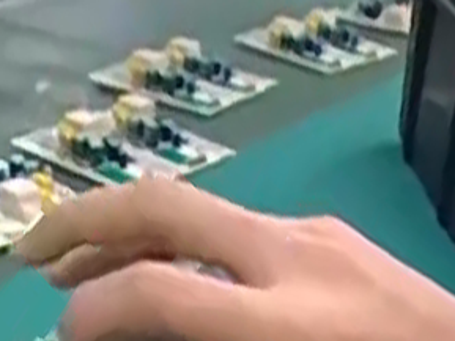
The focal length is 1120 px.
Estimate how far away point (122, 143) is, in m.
0.689
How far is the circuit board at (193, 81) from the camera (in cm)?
81.2
